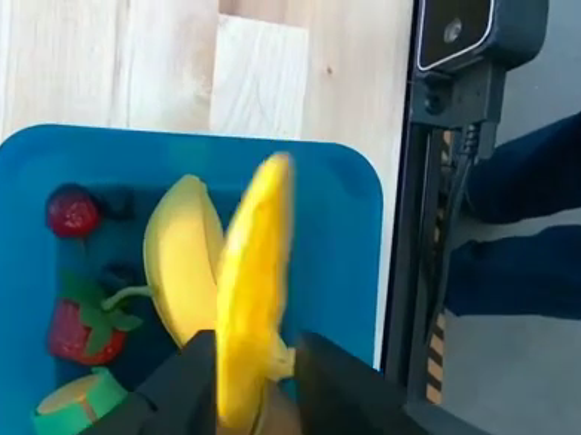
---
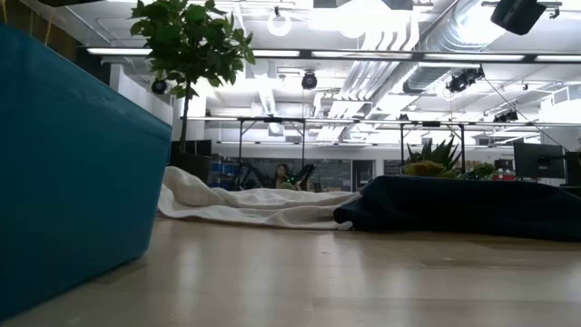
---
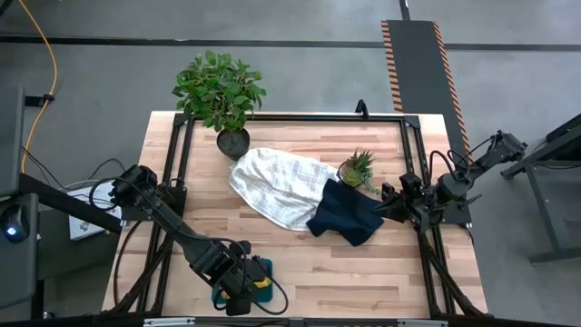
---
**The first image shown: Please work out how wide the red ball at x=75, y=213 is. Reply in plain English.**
Somewhere near 0.8 in.

